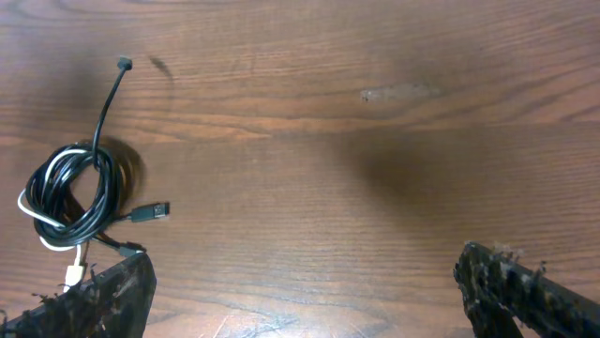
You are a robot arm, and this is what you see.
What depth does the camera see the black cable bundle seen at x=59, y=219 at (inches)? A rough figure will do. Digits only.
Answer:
13
